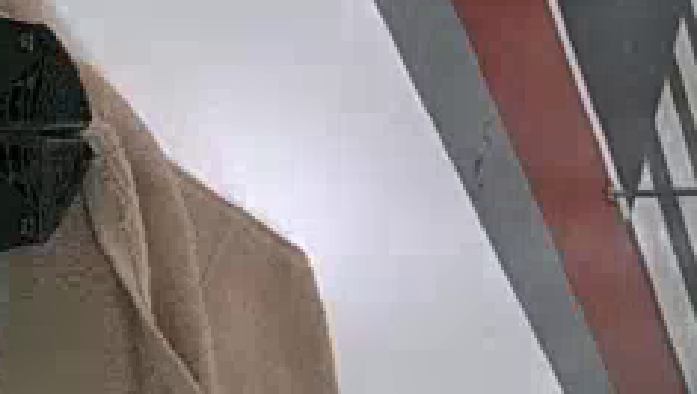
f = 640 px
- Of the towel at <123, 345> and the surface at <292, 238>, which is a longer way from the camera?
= surface at <292, 238>
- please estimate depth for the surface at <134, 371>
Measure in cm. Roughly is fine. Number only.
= 35
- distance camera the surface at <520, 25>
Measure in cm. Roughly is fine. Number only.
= 282
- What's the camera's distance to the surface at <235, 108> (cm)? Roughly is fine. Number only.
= 46
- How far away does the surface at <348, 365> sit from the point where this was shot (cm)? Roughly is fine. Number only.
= 55
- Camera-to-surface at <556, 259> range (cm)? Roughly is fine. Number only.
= 296
